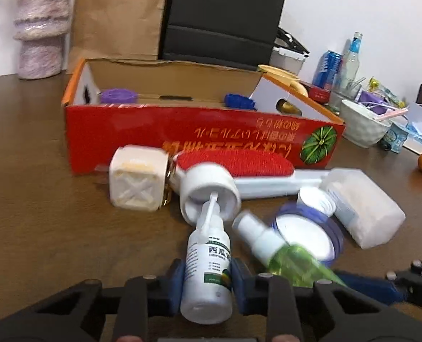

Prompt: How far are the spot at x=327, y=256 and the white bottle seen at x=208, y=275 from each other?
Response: The vector from the spot at x=327, y=256 to the white bottle seen at x=208, y=275 has a length of 4.7 in.

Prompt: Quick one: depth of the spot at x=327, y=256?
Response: In this image, the depth of the spot at x=327, y=256 is roughly 7.6 in.

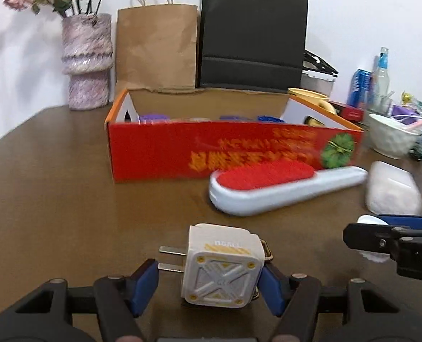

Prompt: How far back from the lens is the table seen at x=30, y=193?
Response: In camera coordinates, the table seen at x=30, y=193 has a depth of 10.0 in.

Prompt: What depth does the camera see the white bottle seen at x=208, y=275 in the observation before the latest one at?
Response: The estimated depth of the white bottle seen at x=208, y=275 in the observation before the latest one from the camera is 4.9 in.

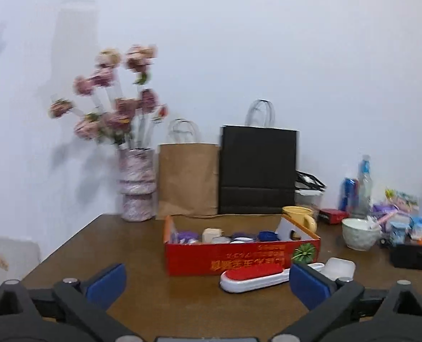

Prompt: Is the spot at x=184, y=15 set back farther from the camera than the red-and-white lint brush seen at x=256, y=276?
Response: yes

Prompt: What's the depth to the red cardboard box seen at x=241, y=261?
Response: The red cardboard box seen at x=241, y=261 sits 19.7 in from the camera.

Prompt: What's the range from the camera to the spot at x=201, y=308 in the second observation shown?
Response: The camera is separated from the spot at x=201, y=308 in the second observation shown by 6.1 in.

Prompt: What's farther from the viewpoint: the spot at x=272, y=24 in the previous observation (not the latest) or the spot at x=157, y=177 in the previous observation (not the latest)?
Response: As for the spot at x=272, y=24 in the previous observation (not the latest) and the spot at x=157, y=177 in the previous observation (not the latest), the farther away is the spot at x=272, y=24 in the previous observation (not the latest).

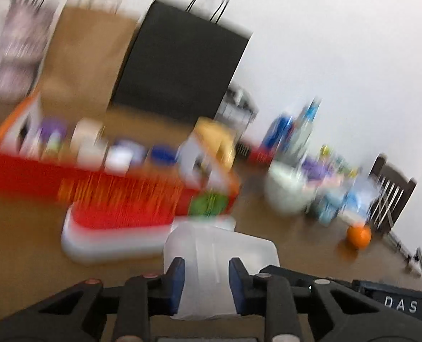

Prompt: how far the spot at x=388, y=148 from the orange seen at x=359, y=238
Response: The spot at x=388, y=148 and the orange seen at x=359, y=238 sit about 30.9 in from each other.

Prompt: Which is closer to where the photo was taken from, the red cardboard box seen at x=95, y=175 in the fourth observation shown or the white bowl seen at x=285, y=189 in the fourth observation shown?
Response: Comparing how far the red cardboard box seen at x=95, y=175 in the fourth observation shown and the white bowl seen at x=285, y=189 in the fourth observation shown are from the camera, the nearer is the red cardboard box.

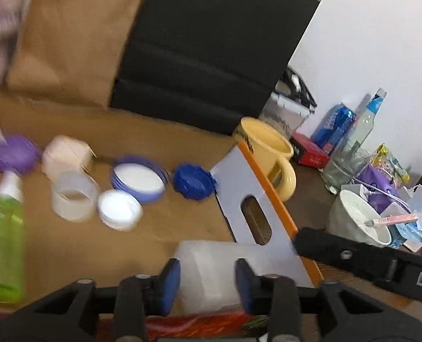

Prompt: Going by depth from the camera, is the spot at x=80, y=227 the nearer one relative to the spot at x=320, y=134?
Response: yes

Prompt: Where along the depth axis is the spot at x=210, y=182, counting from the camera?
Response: The spot at x=210, y=182 sits 13.4 in from the camera.

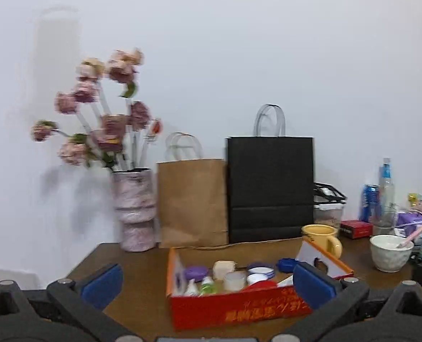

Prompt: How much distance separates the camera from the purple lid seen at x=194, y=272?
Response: The distance between the lens and the purple lid seen at x=194, y=272 is 21.8 in.

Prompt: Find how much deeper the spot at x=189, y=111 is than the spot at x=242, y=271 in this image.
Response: The spot at x=189, y=111 is farther from the camera than the spot at x=242, y=271 by 9.3 in.

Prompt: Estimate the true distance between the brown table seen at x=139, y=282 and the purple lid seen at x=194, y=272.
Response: The 3D distance between the brown table seen at x=139, y=282 and the purple lid seen at x=194, y=272 comes to 5.2 in.

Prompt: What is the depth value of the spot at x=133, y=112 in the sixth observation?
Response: The spot at x=133, y=112 in the sixth observation has a depth from the camera of 24.9 in.

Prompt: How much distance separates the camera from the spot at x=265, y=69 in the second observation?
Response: The image puts the spot at x=265, y=69 in the second observation at a depth of 23.9 in.

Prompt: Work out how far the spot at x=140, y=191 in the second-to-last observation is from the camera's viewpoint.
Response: The depth of the spot at x=140, y=191 in the second-to-last observation is 11.2 in.

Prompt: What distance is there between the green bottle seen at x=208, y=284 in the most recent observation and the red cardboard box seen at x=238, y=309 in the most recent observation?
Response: Taking depth into account, the green bottle seen at x=208, y=284 in the most recent observation and the red cardboard box seen at x=238, y=309 in the most recent observation are 4.6 in apart.

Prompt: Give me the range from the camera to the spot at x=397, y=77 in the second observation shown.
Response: The camera is separated from the spot at x=397, y=77 in the second observation shown by 29.5 in.

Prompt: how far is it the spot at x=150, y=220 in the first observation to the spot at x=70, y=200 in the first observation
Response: The distance separating the spot at x=150, y=220 in the first observation and the spot at x=70, y=200 in the first observation is roughly 2.8 in.

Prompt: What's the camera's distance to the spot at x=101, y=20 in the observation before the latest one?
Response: The spot at x=101, y=20 in the observation before the latest one is at a depth of 13.9 in.

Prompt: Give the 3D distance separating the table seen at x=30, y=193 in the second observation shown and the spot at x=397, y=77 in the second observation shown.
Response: distance from the table seen at x=30, y=193 in the second observation shown to the spot at x=397, y=77 in the second observation shown is roughly 42.0 in

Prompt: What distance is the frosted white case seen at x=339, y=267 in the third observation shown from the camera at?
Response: Relative to the camera, the frosted white case seen at x=339, y=267 in the third observation shown sits at a depth of 17.5 in.

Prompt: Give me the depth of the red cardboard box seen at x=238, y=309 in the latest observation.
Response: The distance between the lens and the red cardboard box seen at x=238, y=309 in the latest observation is 14.9 in.

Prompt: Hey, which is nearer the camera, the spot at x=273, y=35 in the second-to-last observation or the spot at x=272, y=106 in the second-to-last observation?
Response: Looking at the spot at x=273, y=35 in the second-to-last observation and the spot at x=272, y=106 in the second-to-last observation, the camera sits closer to the spot at x=273, y=35 in the second-to-last observation.

